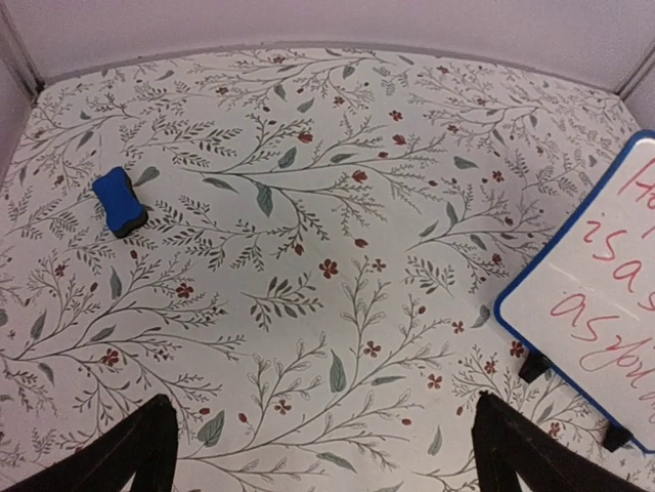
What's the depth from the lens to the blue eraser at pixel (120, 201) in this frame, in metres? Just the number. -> 0.291
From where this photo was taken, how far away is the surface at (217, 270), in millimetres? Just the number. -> 295
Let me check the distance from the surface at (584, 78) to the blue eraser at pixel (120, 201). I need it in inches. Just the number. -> 33.6
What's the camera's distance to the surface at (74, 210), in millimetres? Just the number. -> 303
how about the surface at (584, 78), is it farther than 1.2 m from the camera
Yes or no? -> No
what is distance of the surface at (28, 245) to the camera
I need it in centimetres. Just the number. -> 28.0
